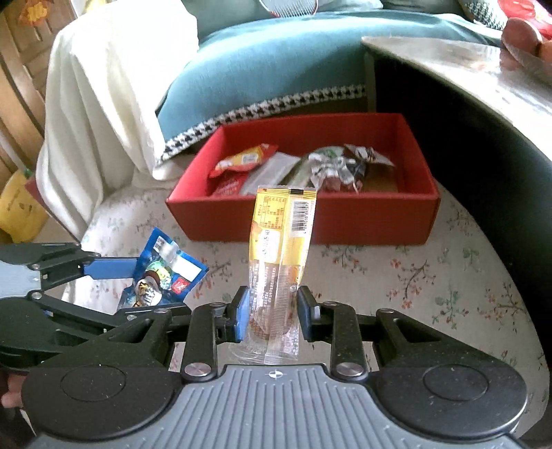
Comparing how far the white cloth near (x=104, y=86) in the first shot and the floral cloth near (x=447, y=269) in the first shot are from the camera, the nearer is the floral cloth.
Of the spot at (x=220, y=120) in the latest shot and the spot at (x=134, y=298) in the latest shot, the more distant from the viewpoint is the spot at (x=220, y=120) in the latest shot.
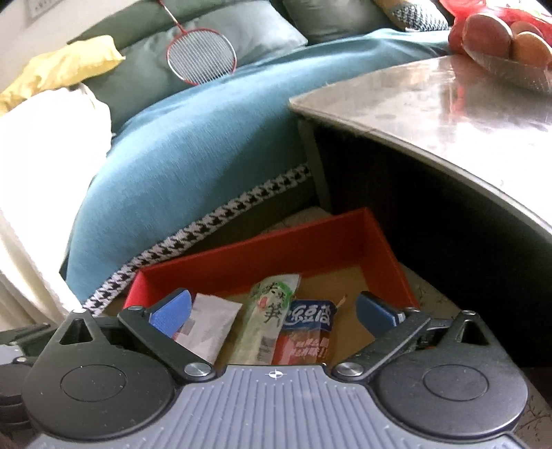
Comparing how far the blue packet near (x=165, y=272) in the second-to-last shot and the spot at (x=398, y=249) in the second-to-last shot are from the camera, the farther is the spot at (x=398, y=249) in the second-to-last shot.
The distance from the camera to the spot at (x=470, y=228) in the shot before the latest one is 9.6in.
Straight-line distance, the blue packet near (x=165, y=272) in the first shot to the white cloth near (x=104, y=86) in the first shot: 12.7in.
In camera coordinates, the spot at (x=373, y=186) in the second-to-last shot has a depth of 12.5in.
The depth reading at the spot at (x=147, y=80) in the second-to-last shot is 12.4in.
